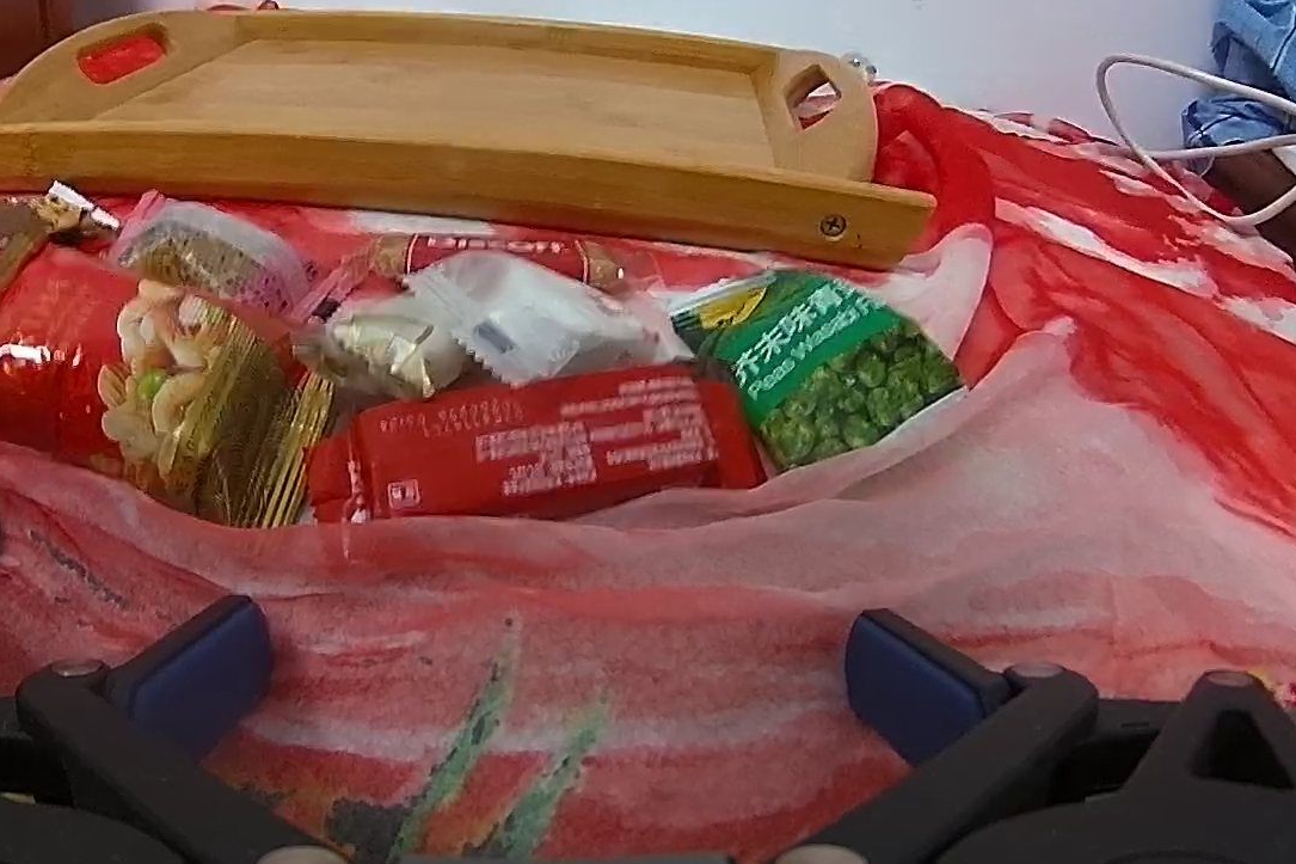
What does the green pea packet near (830, 368) measure across? A rough figure will do. Reply in plain English. Answer: Somewhere near 4 centimeters.
Hey, which is nearer the camera, the bamboo tray near (320, 142) or the green pea packet near (830, 368)? Reply in plain English. Answer: The green pea packet is closest.
